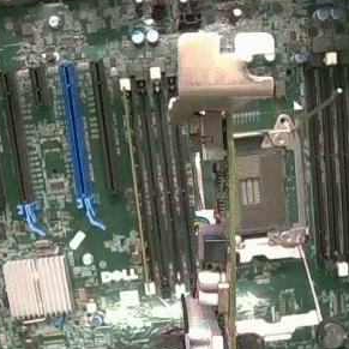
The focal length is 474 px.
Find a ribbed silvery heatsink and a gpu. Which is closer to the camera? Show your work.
Ribbed silvery heatsink: pixel (36, 284), depth ≈ 33.5 cm
Gpu: pixel (208, 320), depth ≈ 16.2 cm
Depths: 16.2 < 33.5
Closer: gpu
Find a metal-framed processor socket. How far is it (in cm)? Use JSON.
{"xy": [259, 190], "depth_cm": 33.4}
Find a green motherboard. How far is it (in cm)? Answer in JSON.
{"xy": [61, 226], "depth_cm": 33.6}
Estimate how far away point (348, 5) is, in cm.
31.9
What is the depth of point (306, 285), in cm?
34.7
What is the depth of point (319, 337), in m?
0.350
